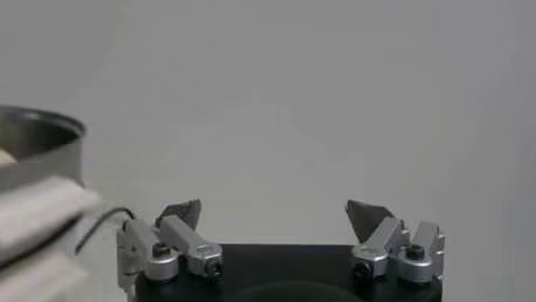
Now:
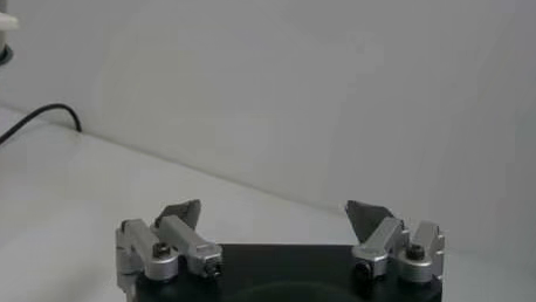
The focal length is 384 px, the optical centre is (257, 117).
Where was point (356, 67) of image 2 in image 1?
[377, 154]
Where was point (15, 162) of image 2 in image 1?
[90, 269]
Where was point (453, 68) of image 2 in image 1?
[466, 148]
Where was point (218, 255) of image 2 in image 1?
on the gripper
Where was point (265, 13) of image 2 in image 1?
[289, 115]
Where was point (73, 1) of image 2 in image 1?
[124, 118]
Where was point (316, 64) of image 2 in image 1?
[340, 155]
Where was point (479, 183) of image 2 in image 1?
[512, 252]
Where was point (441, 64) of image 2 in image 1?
[455, 146]
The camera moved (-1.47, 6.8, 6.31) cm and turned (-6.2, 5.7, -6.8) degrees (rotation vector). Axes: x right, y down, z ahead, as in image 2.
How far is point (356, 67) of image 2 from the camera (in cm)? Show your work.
Match in image 1: (377, 154)
Lens distortion: small
Without the rotation = (377, 154) rotated by (6.2, -5.7, 6.8) degrees = (333, 123)
Parallax in y = 123 − 67 = 56 px
Pixels from centre = 123 − 117 = 6 px
Depth = (focal length × move down − pixels from centre × move ahead) / parallax = (384 × 6.8 − 6 × 6.31) / 56 = (2611.2 − 37.86) / 56 = 2573.34 / 56 = 46.0 cm
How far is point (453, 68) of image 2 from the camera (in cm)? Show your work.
Match in image 1: (466, 148)
Lens distortion: small
Without the rotation = (466, 148) rotated by (6.2, -5.7, 6.8) degrees = (415, 127)
Parallax in y = 127 − 68 = 59 px
Pixels from centre = 127 − 117 = 10 px
Depth = (focal length × move down − pixels from centre × move ahead) / parallax = (384 × 6.8 − 10 × 6.31) / 59 = (2611.2 − 63.1) / 59 = 2548.1 / 59 = 43.2 cm
